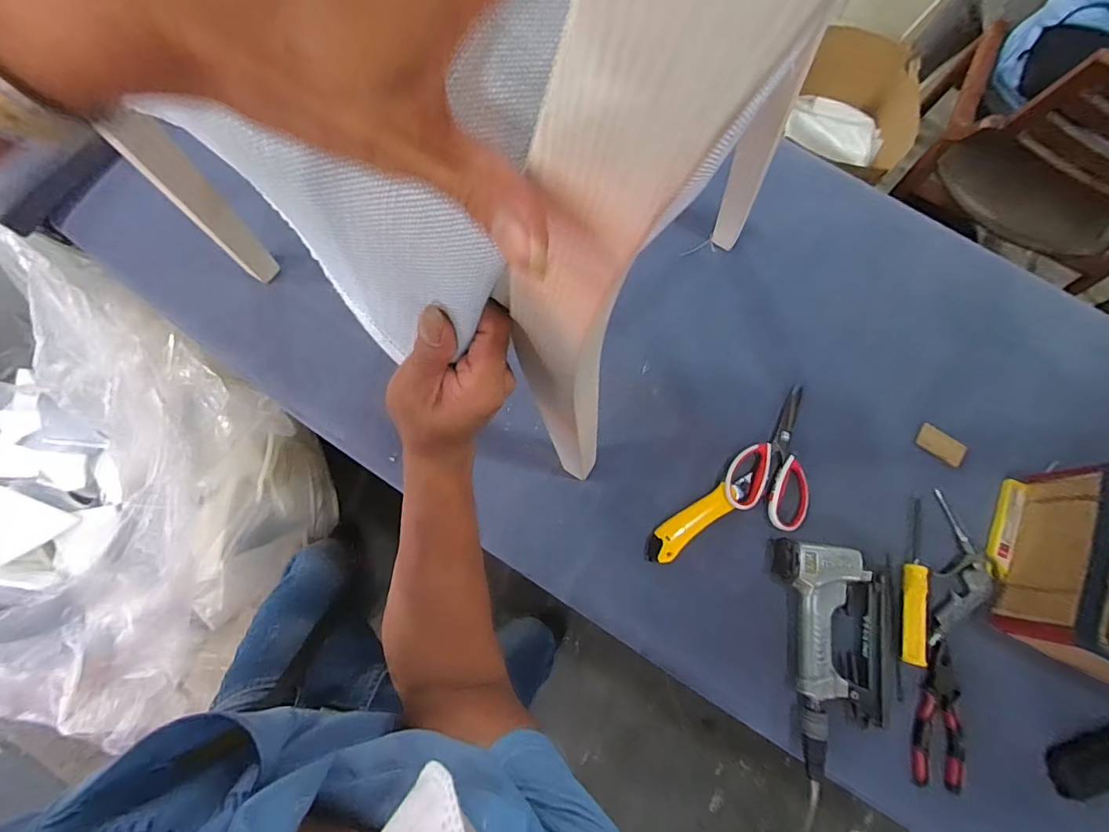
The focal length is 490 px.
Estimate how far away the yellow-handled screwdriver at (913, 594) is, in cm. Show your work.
Opposite edges: (918, 499), (913, 666)
Real span parallel to the image plane ≈ 20.1 cm
Span in pixels = √((918 - 913)² + (666 - 499)²) = 167 px
Distance = focal length × real span / span in pixels = 490 × 20.1 / 167 = 59.0 cm
